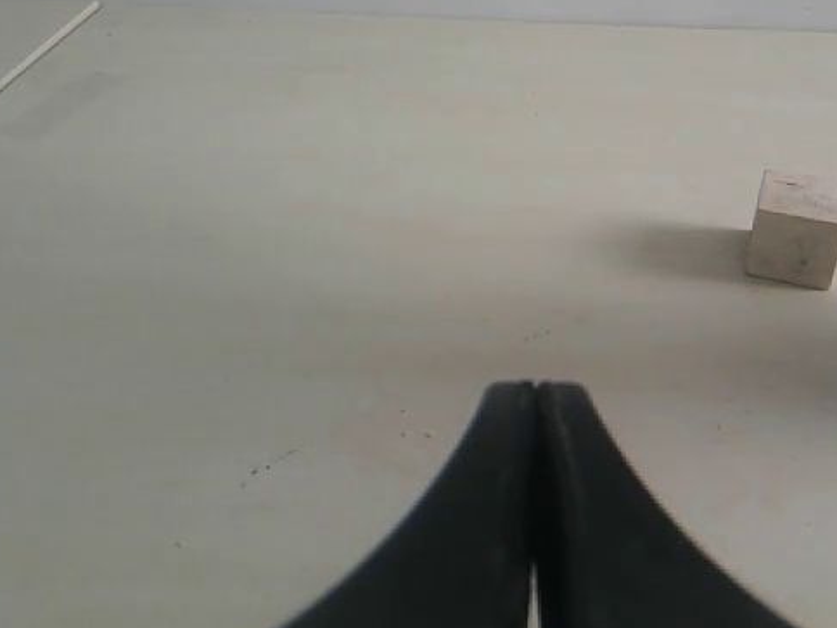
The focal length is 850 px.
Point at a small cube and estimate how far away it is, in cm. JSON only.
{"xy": [798, 239], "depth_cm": 39.8}
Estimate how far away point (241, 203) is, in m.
0.461
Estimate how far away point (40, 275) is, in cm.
40.9
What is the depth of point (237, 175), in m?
0.483
